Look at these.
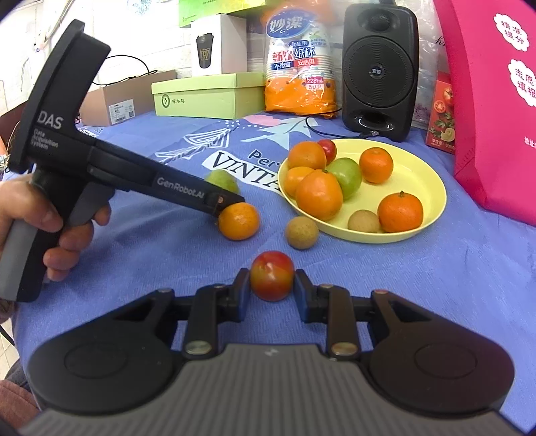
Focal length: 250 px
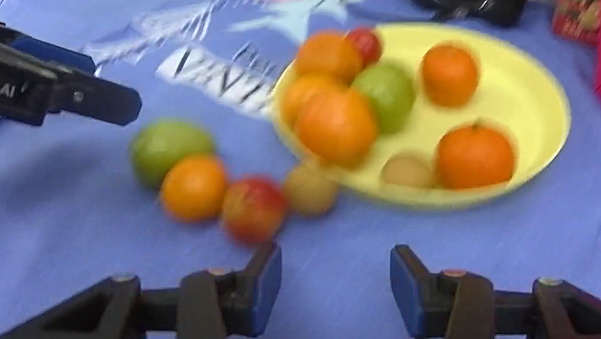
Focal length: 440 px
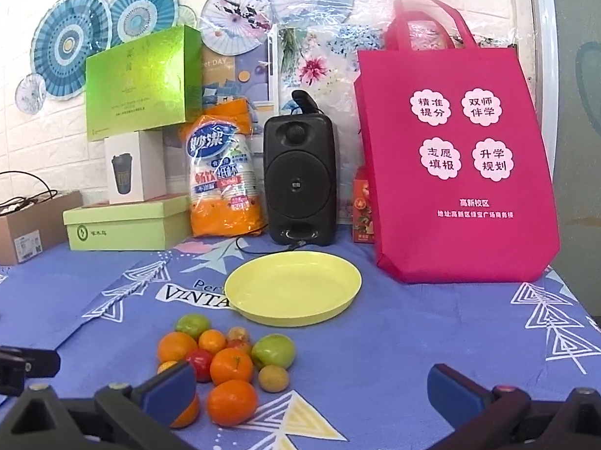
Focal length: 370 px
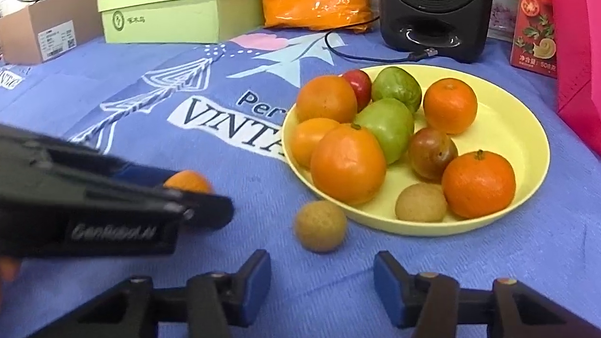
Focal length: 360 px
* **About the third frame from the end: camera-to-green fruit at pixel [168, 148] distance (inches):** 8
